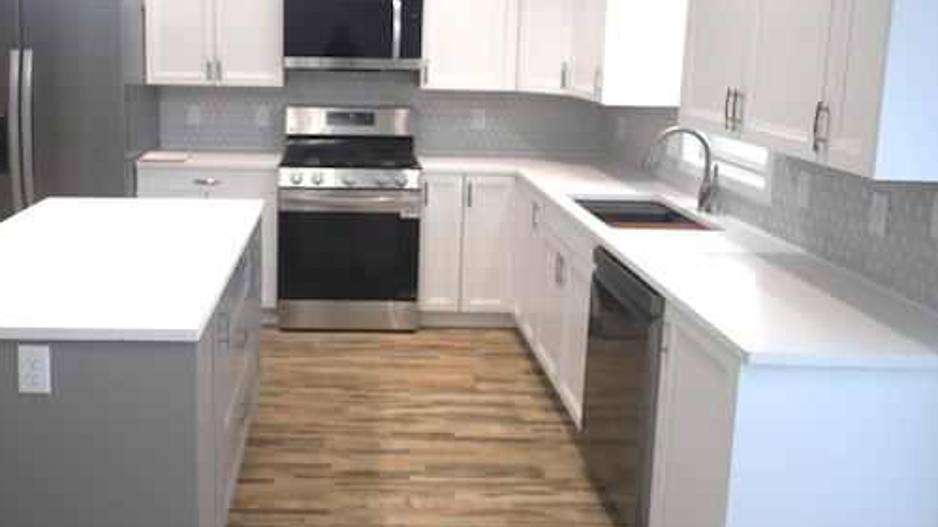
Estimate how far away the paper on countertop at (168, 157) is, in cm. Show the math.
Edge pixels: (140, 156), (189, 157)
True size ≈ 26.7 cm
Size in the image = √((189 - 140)² + (157 - 156)²) = 49 px
Focal length ≈ 810 px
Depth = focal length × true size / size in the image = 810 × 26.7 / 49 = 441.4 cm
